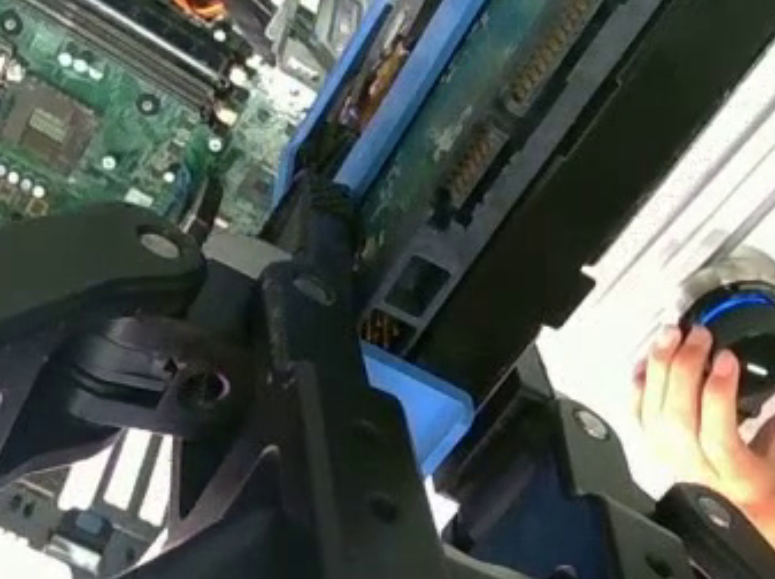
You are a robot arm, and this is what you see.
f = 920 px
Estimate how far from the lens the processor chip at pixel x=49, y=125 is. Around 46.6 centimetres.
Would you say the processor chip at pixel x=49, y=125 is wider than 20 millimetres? Yes.
